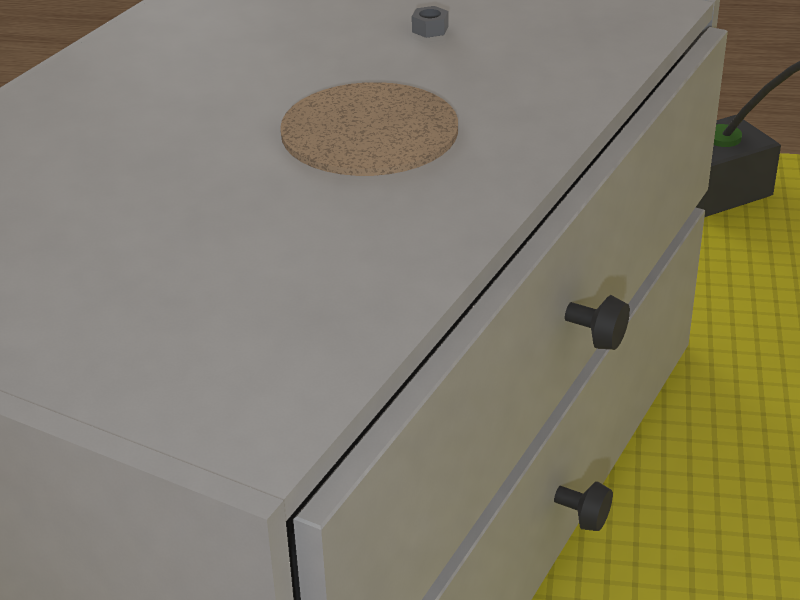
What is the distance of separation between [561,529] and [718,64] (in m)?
0.292

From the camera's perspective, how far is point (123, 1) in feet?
10.338

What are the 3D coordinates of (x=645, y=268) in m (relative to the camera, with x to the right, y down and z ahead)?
(0.143, -0.018, 0.813)

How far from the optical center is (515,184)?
67.0 cm

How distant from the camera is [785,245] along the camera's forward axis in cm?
109.2

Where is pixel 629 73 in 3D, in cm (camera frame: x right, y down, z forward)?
(12.5, -12.4, 76.1)

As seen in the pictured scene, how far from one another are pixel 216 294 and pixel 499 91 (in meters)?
0.225

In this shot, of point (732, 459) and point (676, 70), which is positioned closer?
point (676, 70)

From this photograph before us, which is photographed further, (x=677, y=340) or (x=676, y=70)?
(x=677, y=340)

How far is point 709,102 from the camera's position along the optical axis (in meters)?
0.840

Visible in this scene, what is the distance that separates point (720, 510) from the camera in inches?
33.82

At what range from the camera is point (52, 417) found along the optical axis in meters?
0.538

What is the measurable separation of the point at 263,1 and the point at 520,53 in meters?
0.170

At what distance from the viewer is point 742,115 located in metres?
1.098

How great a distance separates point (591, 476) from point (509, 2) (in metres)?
0.289

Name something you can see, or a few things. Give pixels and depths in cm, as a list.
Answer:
- nut [430,21]: 79.8 cm

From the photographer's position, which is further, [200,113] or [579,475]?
[579,475]

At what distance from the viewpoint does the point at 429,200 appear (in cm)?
66.0
